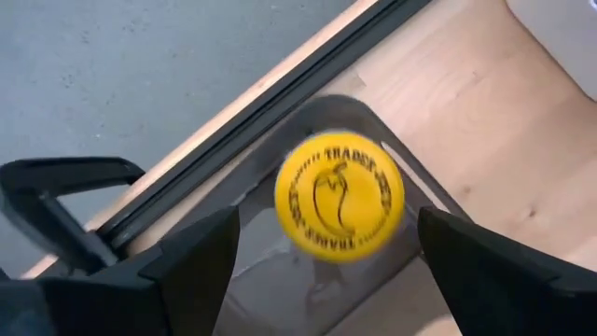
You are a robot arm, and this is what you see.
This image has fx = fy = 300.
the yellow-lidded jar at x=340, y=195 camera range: 10.8 centimeters.
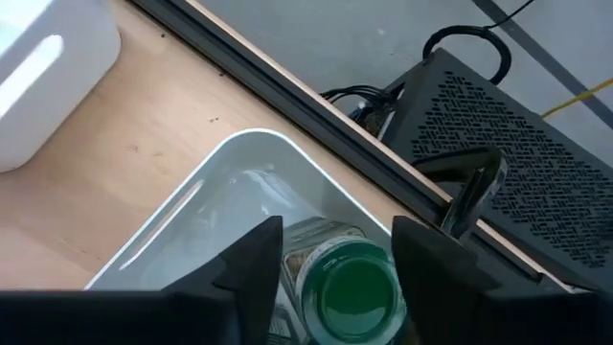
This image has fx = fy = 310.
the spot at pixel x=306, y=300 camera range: 11.5 centimeters.
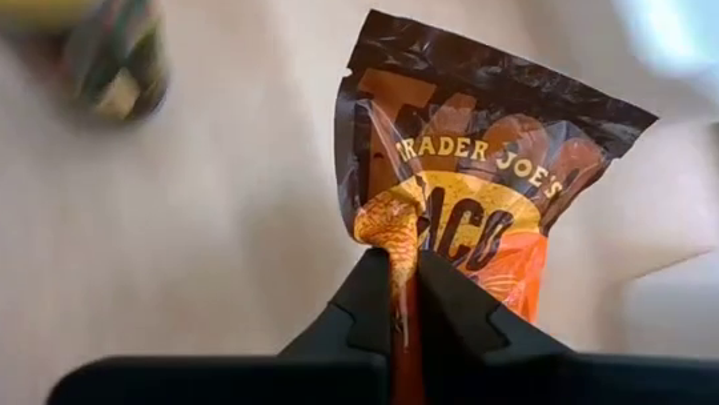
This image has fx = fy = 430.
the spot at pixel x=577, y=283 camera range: 24.9 centimeters.
